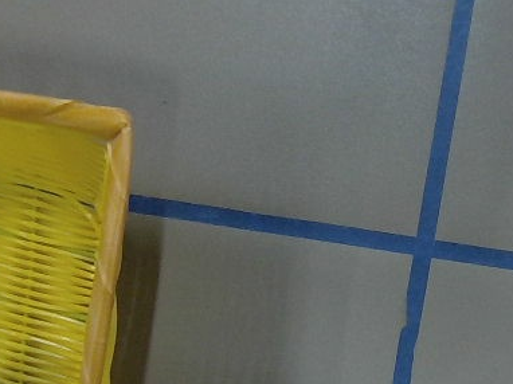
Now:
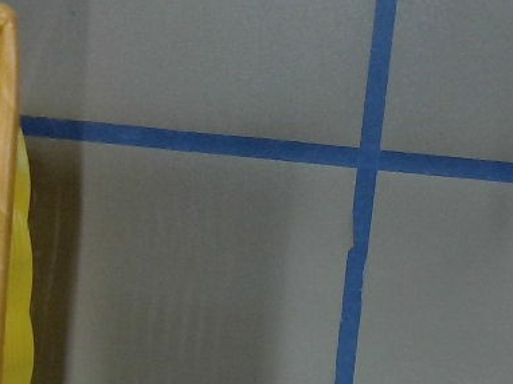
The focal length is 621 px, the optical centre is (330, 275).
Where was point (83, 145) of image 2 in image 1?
[165, 221]
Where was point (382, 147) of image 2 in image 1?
[436, 237]
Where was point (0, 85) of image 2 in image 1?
[114, 178]
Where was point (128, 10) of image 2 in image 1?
[214, 103]
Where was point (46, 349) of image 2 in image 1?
out of view
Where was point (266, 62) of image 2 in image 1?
[336, 156]
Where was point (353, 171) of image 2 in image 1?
[410, 257]
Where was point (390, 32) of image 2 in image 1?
[448, 136]
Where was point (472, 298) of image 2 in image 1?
[512, 378]
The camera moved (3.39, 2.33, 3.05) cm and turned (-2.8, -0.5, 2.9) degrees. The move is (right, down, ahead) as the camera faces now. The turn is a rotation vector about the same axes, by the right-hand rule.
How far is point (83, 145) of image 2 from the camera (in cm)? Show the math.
Same point in image 1: (165, 221)
Lens distortion: small
Without the rotation = (165, 221) rotated by (2.8, 0.5, -2.9) degrees = (167, 199)
Parallax in x = 167 - 83 = 84 px
Pixels from centre = 167 - 330 = -163 px
Depth = (focal length · move right - pixels from centre · move ahead) / parallax = (621 · 3.39 - (-163) · 3.05) / 84 = (2105.19 - (-497.15)) / 84 = 2602.34 / 84 = 31.0 cm
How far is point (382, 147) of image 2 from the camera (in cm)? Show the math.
Same point in image 1: (436, 237)
Lens distortion: small
Without the rotation = (436, 237) rotated by (2.8, 0.5, -2.9) degrees = (439, 201)
Parallax in x = 439 - 382 = 57 px
Pixels from centre = 439 - 330 = 109 px
Depth = (focal length · move right - pixels from centre · move ahead) / parallax = (621 · 3.39 - 109 · 3.05) / 57 = (2105.19 - 332.45) / 57 = 1772.74 / 57 = 31.1 cm
